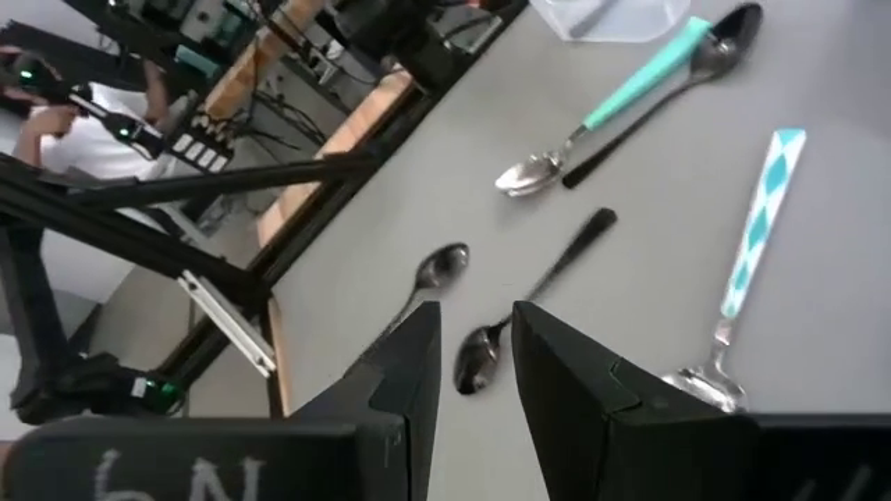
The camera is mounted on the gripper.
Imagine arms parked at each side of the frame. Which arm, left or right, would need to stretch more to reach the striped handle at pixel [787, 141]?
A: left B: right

A: left

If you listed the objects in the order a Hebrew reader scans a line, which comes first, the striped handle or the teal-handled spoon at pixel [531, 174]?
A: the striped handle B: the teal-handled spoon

A: the striped handle

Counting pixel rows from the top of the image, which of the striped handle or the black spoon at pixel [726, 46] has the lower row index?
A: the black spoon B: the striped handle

A: the black spoon

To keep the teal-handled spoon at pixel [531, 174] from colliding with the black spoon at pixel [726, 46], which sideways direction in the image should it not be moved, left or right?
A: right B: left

A: right

